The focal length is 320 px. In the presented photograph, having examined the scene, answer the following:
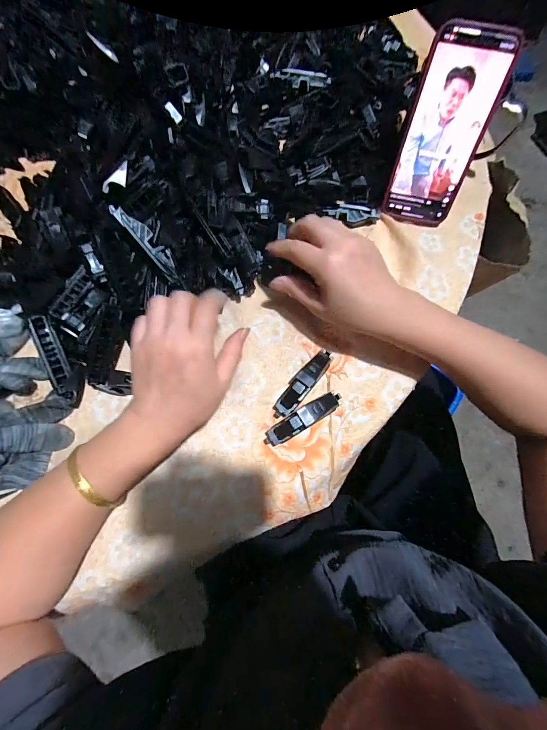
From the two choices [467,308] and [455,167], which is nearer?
[455,167]

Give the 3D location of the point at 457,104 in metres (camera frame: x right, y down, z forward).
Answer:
(0.177, -0.251, 0.304)

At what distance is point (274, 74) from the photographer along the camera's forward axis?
401 mm

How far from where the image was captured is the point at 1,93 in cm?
37.0

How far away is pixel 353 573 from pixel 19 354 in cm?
39.5

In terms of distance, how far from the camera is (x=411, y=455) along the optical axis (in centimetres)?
42.2

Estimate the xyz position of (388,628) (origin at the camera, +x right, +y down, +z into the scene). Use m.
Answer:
(0.076, 0.174, 0.208)

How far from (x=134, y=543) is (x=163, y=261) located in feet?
0.828

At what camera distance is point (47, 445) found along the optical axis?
0.953ft

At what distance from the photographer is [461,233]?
372 millimetres

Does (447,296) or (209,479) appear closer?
(209,479)

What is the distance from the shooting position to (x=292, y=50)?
407 mm

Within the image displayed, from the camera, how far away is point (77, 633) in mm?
833

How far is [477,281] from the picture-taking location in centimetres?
67.7

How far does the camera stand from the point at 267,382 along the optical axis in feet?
1.054

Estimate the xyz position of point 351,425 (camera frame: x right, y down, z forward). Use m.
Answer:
(0.077, 0.060, 0.310)

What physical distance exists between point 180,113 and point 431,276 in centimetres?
33.6

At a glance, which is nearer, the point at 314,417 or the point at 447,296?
the point at 314,417

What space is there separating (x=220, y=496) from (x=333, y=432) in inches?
4.79

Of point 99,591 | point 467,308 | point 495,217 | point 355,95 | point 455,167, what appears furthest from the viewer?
point 467,308

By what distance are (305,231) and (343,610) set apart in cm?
32.1

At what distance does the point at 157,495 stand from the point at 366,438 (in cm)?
20.3

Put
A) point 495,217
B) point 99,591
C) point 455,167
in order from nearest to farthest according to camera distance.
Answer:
1. point 99,591
2. point 455,167
3. point 495,217
